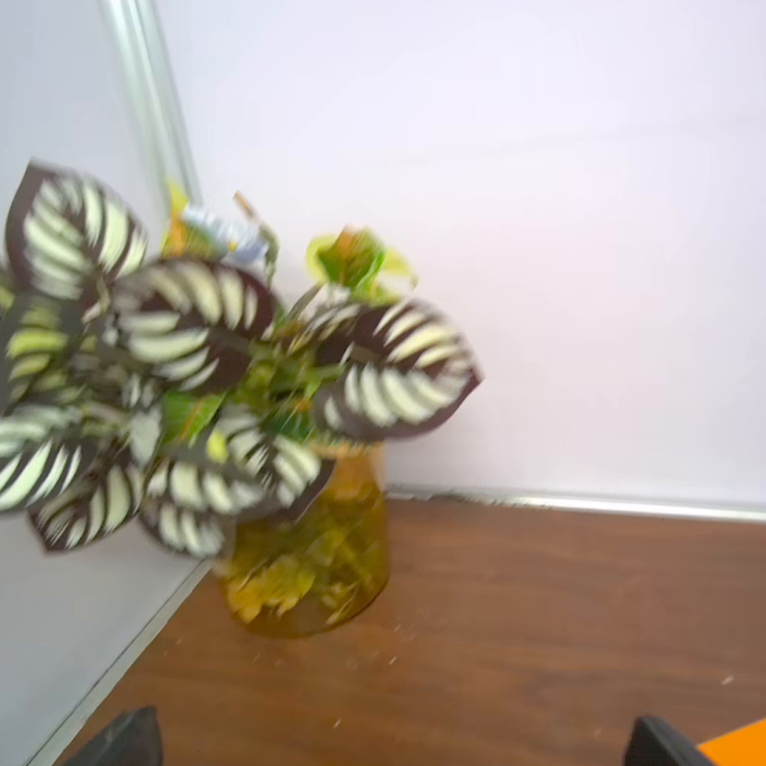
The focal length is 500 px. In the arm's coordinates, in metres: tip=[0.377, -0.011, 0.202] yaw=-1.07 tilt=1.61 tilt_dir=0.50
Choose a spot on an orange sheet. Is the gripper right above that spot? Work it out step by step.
Orange sheet: at (763, 755)
Going straight down, the gripper lands: below the image
Gap right in the image ≈ 0.191 m
Gap up in the image ≈ 0.112 m
Image right, in the arm's axes = (cos(yaw), sin(yaw)) = (cos(-1.07), sin(-1.07)) = (0.480, -0.877)
Image up, in the arm's axes = (-sin(yaw), cos(yaw)) = (0.877, 0.480)
Move = gap right × image right + gap up × image up = 0.191 × (0.480, -0.877) + 0.112 × (0.877, 0.480) = (0.190, -0.114) m
New position = tip + move = (0.377, -0.011) + (0.190, -0.114) = (0.567, -0.125) m
Distance to move = √(0.190² + (-0.114)²) = 0.222 m
Lined up (within 0.02 m)? 0.222 ≥ 0.02, so no
